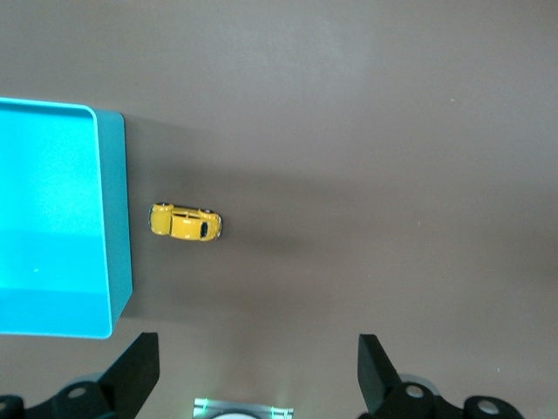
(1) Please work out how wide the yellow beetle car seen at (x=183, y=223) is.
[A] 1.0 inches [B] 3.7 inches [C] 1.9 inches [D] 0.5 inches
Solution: C
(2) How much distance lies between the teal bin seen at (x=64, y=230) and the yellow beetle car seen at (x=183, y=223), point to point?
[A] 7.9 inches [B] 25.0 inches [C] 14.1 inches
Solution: A
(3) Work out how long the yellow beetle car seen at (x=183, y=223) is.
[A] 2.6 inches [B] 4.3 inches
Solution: B
